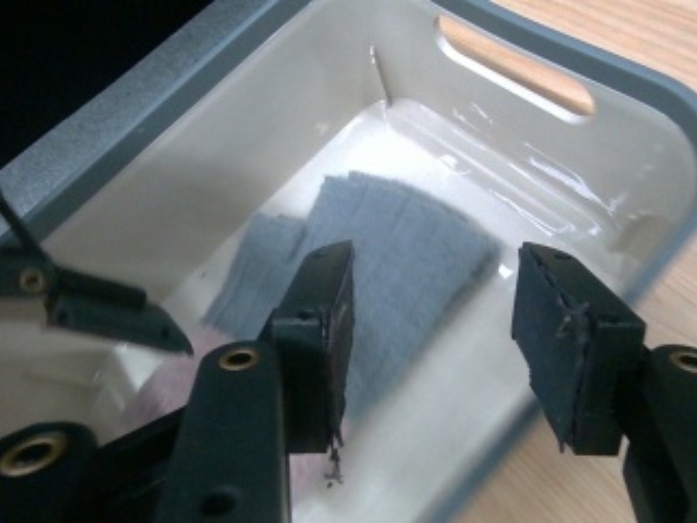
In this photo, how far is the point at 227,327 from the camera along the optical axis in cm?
21.9

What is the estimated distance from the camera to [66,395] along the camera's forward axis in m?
0.25

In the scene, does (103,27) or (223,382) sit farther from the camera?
(103,27)

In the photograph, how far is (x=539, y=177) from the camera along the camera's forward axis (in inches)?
9.11

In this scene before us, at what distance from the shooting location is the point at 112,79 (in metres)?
1.23

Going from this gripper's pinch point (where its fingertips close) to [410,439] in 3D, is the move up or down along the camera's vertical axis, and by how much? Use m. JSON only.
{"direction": "down", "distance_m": 0.072}

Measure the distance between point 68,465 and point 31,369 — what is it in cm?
21.6

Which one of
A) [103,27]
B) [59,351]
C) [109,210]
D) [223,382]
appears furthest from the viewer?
[103,27]

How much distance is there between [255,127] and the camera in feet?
0.81

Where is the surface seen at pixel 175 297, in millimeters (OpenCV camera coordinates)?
(-95, 20, 271)

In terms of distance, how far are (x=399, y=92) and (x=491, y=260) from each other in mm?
116

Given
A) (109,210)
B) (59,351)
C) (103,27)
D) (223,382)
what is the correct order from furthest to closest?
(103,27) > (59,351) > (109,210) > (223,382)

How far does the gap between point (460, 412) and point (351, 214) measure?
0.11 m

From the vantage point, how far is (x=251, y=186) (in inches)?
10.50

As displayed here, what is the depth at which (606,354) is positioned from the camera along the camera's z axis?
0.07m

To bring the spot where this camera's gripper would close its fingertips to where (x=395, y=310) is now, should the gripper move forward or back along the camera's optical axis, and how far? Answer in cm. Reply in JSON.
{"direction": "forward", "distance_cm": 9.5}

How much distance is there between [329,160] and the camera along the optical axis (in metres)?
0.28

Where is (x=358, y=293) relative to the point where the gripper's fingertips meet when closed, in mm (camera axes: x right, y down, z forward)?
(-14, 8, 103)

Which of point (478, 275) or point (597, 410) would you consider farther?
point (478, 275)

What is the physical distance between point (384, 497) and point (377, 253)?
10.6 centimetres

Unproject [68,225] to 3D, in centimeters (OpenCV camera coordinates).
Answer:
(-12.0, -1.6, 21.4)

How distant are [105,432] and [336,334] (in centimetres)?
22.0

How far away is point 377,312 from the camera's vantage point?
0.680ft

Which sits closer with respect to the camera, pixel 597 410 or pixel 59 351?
pixel 597 410

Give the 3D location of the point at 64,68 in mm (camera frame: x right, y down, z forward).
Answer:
(-651, -445, 1143)

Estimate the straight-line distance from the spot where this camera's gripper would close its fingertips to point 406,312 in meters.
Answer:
0.10

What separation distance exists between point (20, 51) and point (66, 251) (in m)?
1.11
